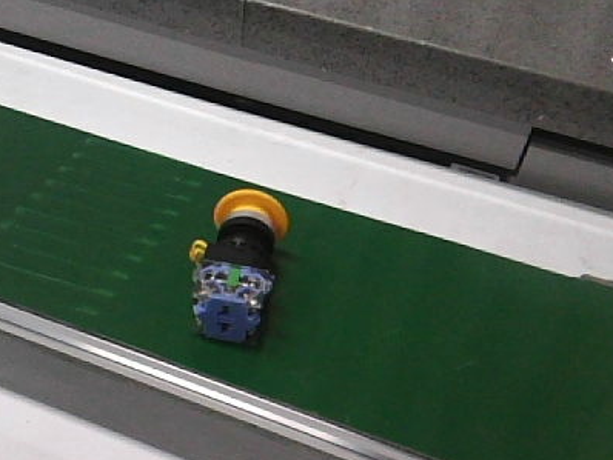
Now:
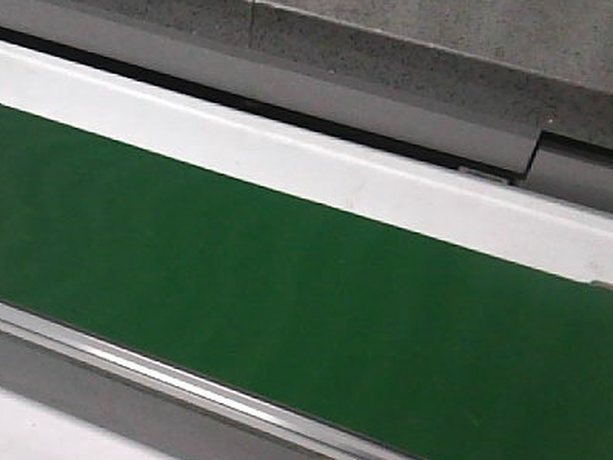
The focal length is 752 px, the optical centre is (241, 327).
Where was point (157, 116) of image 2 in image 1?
[151, 114]
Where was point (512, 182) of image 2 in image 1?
[503, 178]
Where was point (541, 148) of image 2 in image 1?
[532, 144]
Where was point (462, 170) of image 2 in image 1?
[454, 166]
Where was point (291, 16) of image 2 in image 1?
[283, 14]
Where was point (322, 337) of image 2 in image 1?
[315, 333]
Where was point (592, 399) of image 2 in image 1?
[581, 392]
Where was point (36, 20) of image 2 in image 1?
[29, 20]
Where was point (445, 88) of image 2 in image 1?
[437, 85]
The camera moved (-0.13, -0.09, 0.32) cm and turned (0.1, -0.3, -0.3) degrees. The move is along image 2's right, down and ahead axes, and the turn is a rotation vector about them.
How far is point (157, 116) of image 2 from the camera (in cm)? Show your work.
Match in image 1: (151, 114)
Lens distortion: small
With the camera's turn undone = (151, 114) rotated by (-0.1, 0.3, 0.3) degrees = (156, 115)
Parallax in x = 156 - 157 = -1 px, too small to triangulate
Depth by eye: about 56.9 cm
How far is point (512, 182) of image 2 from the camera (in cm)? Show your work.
Match in image 1: (503, 178)
Lens distortion: small
With the camera's turn undone = (503, 178) rotated by (-0.1, 0.3, 0.3) degrees = (508, 180)
Parallax in x = 508 - 512 = -4 px, too small to triangulate
Depth by eye: about 51.5 cm
